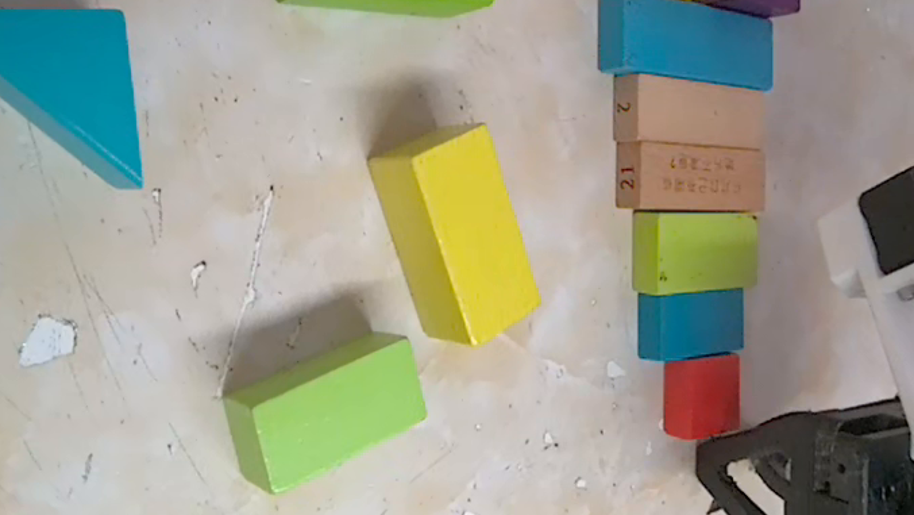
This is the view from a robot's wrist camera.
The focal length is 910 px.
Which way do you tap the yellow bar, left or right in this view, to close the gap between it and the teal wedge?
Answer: left
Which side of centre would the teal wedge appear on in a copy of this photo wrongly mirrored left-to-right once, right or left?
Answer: right
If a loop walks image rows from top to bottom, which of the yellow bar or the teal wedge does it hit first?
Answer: the teal wedge
